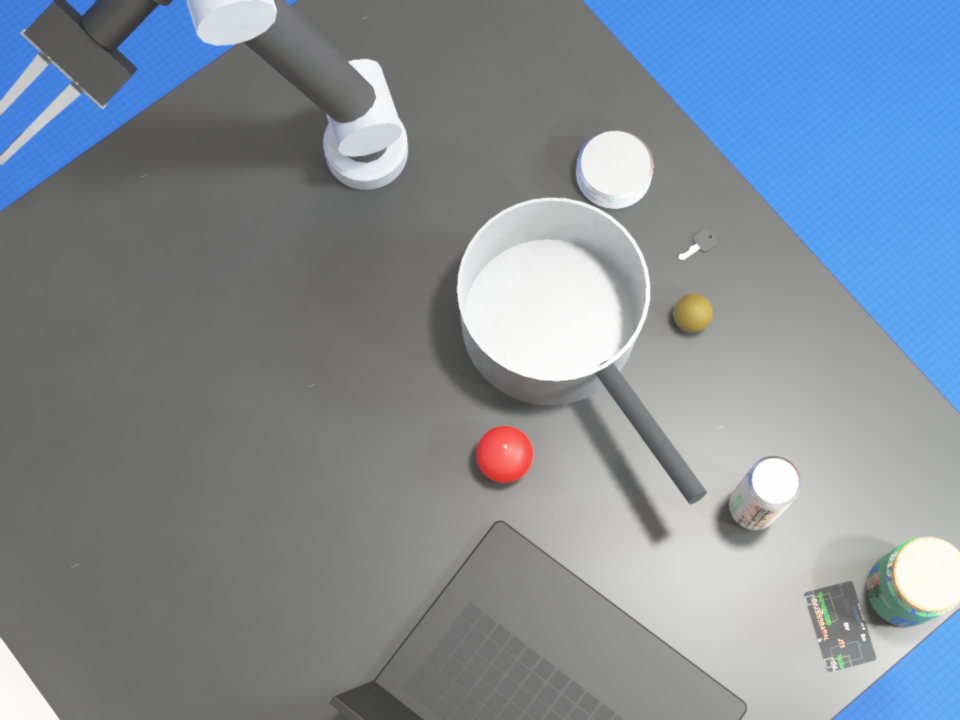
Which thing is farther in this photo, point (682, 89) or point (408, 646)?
point (682, 89)

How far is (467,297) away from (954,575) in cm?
59.2

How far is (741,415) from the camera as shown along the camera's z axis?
1.771 meters

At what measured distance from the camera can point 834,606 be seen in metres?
1.713

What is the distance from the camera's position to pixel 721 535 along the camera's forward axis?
68.30 inches

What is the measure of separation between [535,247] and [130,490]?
1.697ft

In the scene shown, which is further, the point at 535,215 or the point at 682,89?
the point at 682,89

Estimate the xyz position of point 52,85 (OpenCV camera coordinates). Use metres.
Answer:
(-0.760, -0.488, 2.892)

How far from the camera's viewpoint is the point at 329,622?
1.709 m

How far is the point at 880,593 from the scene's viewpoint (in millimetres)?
1663

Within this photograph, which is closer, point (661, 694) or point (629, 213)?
point (661, 694)

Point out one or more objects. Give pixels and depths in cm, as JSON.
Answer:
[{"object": "pot", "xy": [561, 313], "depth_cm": 179.9}, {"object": "card", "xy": [840, 626], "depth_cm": 170.8}]

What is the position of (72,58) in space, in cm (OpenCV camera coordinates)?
(-37.9, -28.0, 151.1)

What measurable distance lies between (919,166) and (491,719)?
1.574 metres

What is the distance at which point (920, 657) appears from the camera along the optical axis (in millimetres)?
2617

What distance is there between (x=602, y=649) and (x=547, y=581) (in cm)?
9.0

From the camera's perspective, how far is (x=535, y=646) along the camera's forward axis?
5.546 ft

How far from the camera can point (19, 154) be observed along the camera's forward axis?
9.368 feet
